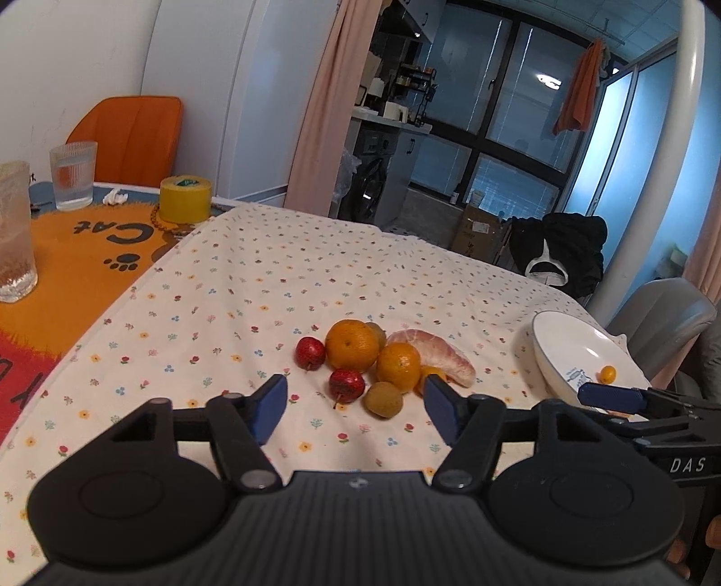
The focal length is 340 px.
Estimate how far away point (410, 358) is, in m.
0.253
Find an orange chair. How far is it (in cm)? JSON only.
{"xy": [131, 135], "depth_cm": 77.6}
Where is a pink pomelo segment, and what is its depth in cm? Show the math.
Location: (440, 356)
Opposite edges: (396, 331), (475, 376)
Size in the image = √((475 - 396)² + (376 - 331)²) = 91 px
Real size ≈ 8.4 cm
Depth = focal length × real size / size in the image = 340 × 8.4 / 91 = 31.4 cm
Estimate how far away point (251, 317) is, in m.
0.290
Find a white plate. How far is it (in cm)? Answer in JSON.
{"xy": [568, 343], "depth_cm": 38.2}
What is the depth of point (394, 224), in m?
2.887
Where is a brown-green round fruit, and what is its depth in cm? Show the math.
Location: (383, 399)
Opposite edges: (368, 390), (400, 411)
Size in the image = √((400 - 368)² + (411 - 390)²) = 38 px
Real size ≈ 2.8 cm
Depth = focal length × real size / size in the image = 340 × 2.8 / 38 = 25.1 cm
